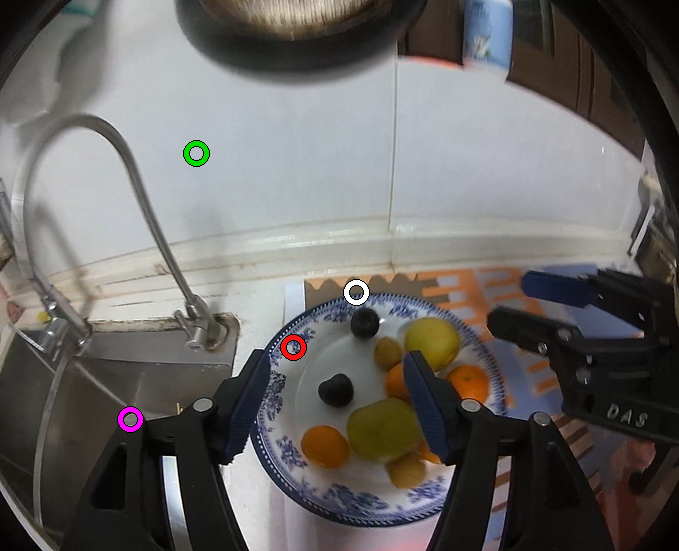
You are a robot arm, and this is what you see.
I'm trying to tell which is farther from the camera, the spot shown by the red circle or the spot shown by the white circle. spot shown by the white circle
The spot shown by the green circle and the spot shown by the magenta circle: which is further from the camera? spot shown by the green circle
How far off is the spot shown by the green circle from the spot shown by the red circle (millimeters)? 220
